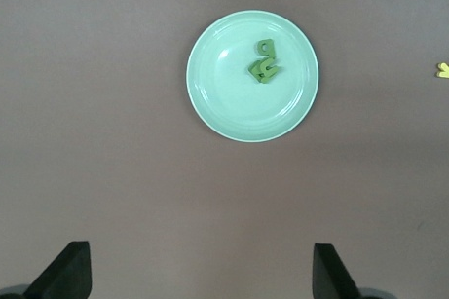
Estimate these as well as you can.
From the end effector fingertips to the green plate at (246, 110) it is 45 centimeters.
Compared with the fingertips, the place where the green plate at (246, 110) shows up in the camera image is higher.
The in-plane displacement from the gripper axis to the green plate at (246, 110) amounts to 4 centimeters to the right and 4 centimeters up.
